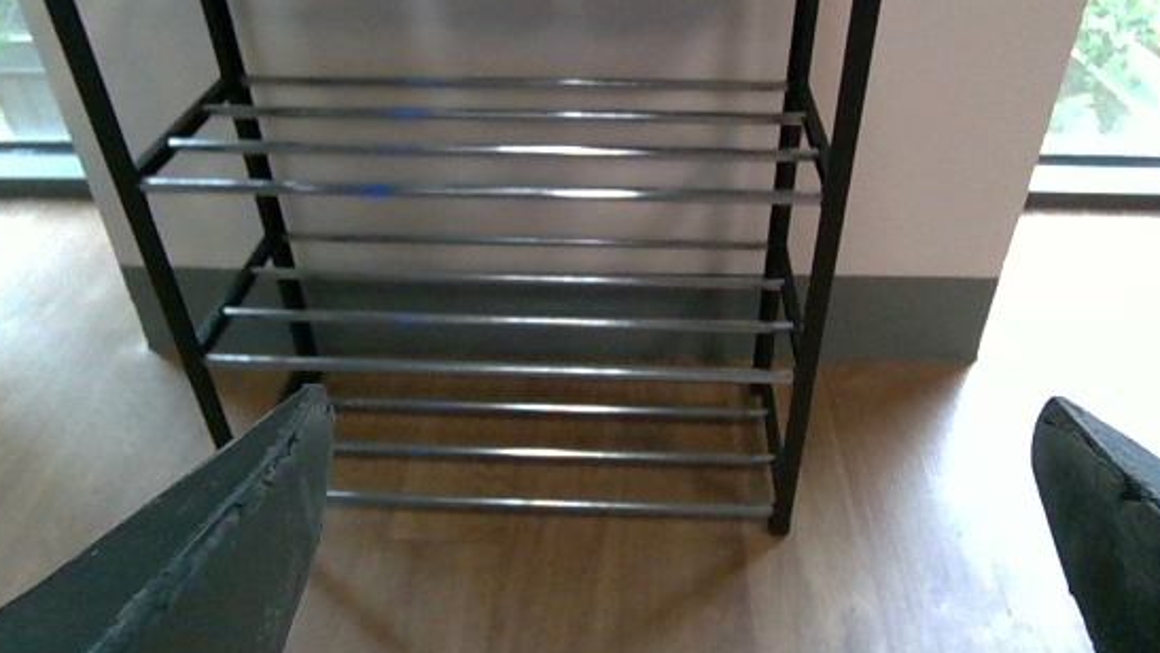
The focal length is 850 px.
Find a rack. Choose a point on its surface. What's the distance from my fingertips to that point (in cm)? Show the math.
Where the fingertips would meet: at (681, 418), depth ≈ 10.0 cm
Rack: at (683, 420), depth ≈ 90.2 cm
Ahead = object depth - fingertip depth = 90.2 - 10.0 = 80.2 cm
Right of the fingertips ≈ 6.5 cm
Down from the fingertips ≈ 18.3 cm
Distance = √(ahead² + right² + down²) = √(80.2² + 6.5² + 18.3²) = 82.5 cm
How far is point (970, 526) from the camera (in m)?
0.786
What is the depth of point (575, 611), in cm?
72.1
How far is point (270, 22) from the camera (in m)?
0.749
